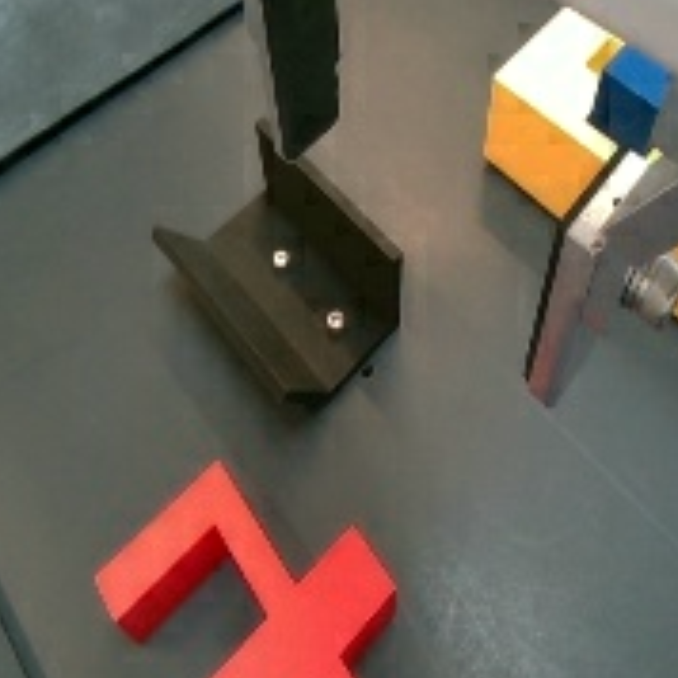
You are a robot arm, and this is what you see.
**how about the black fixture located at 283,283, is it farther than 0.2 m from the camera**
yes

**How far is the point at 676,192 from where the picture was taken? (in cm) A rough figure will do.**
9 cm

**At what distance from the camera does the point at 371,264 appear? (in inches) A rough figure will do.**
13 in

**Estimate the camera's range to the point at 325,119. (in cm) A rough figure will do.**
18 cm

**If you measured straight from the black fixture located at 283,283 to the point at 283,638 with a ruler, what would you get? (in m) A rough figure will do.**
0.17 m

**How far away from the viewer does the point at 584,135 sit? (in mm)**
343 mm

